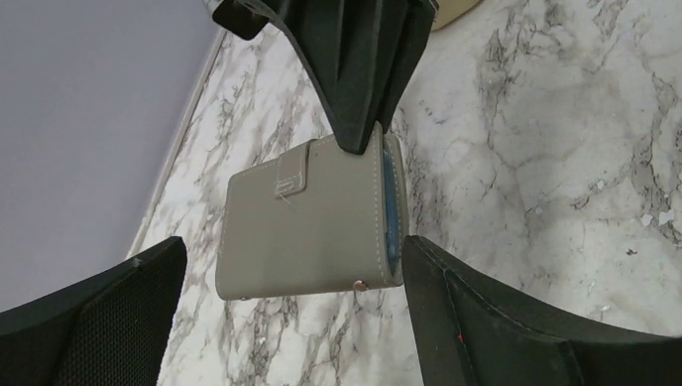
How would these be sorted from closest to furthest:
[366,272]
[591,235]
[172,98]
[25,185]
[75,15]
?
1. [366,272]
2. [591,235]
3. [25,185]
4. [75,15]
5. [172,98]

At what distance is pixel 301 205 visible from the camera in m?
0.21

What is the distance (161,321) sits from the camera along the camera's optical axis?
121 millimetres

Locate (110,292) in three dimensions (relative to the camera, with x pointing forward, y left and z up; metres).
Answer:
(0.091, 0.051, -0.022)

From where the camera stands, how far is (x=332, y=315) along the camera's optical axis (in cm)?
40.8

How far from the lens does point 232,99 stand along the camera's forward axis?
26.28 inches

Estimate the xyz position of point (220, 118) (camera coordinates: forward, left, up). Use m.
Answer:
(0.666, 0.191, 0.117)

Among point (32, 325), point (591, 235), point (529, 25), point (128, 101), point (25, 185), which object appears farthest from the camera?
point (128, 101)

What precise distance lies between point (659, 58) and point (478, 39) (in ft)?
0.52

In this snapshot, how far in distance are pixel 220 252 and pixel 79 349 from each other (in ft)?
0.51

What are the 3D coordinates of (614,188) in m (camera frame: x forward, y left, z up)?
(0.323, -0.198, 0.004)

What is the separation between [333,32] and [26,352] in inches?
7.42

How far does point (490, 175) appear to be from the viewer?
379 millimetres

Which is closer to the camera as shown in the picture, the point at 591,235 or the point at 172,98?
the point at 591,235

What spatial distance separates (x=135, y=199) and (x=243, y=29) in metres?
0.48

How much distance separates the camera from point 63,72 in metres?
0.58

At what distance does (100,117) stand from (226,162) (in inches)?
8.46

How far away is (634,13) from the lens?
368mm

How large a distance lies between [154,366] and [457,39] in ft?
1.45

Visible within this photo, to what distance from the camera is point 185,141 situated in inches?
27.44

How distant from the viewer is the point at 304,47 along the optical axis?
219mm

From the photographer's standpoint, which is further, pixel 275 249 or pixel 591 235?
pixel 591 235

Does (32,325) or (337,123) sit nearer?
(32,325)
